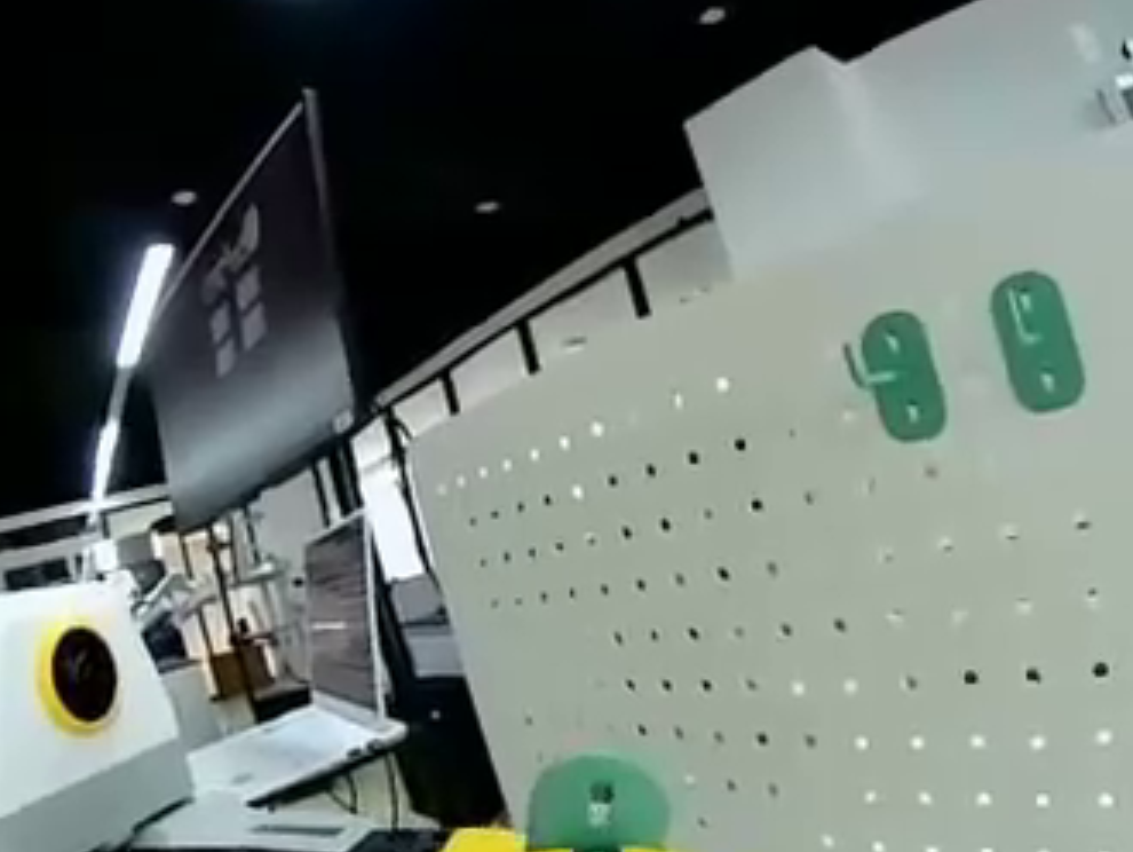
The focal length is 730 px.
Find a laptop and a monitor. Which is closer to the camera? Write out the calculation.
Laptop: pixel (262, 764), depth ≈ 75.0 cm
Monitor: pixel (341, 561), depth ≈ 88.1 cm
Comparison: 75.0 < 88.1
Closer to the camera: laptop
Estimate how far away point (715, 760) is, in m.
0.335
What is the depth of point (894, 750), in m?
0.261
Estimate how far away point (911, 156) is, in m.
2.326
